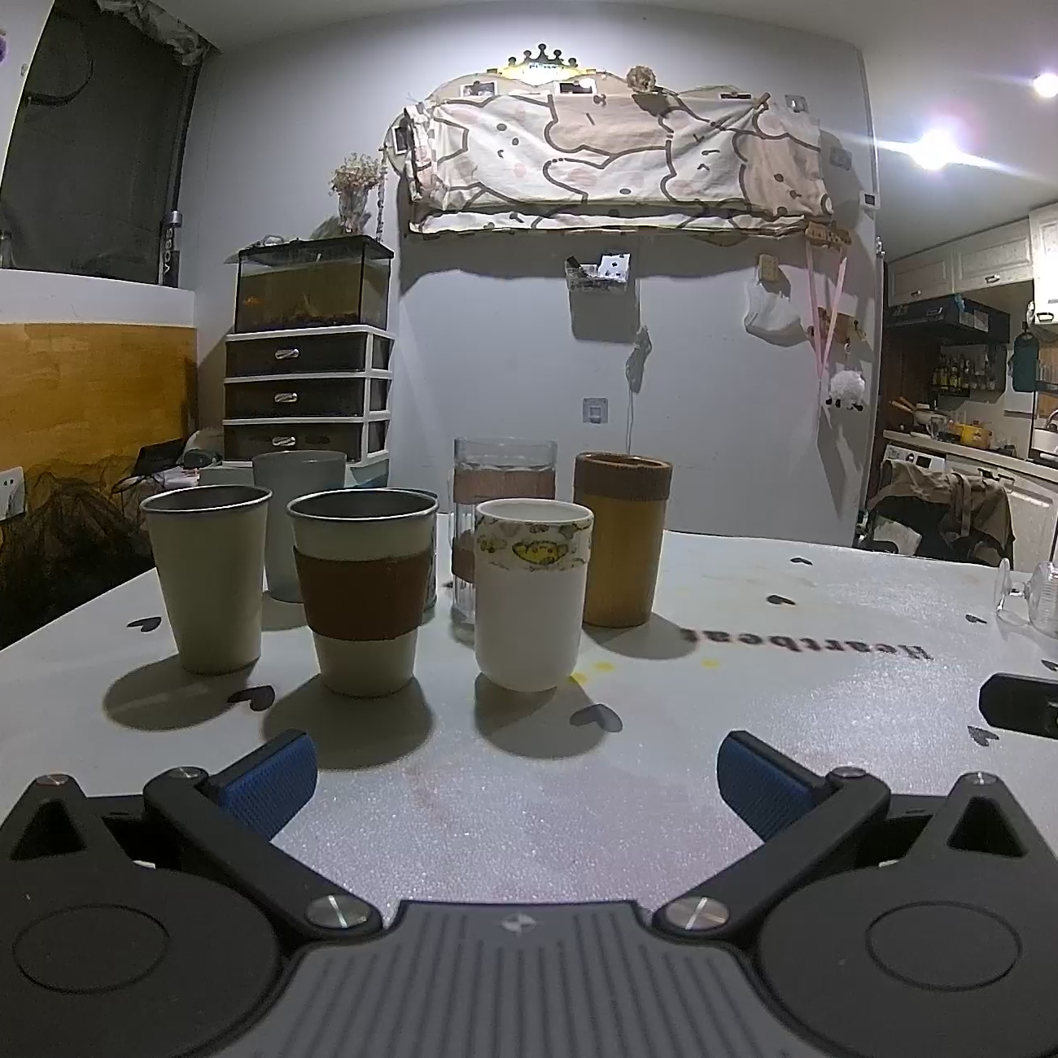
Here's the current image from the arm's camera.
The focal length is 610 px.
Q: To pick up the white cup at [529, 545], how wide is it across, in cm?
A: Approximately 6.0 centimeters
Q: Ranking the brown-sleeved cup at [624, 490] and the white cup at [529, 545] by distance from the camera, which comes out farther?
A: The brown-sleeved cup
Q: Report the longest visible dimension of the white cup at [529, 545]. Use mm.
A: Approximately 113 millimeters
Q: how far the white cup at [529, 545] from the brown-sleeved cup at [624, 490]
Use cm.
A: Approximately 13.6 centimeters
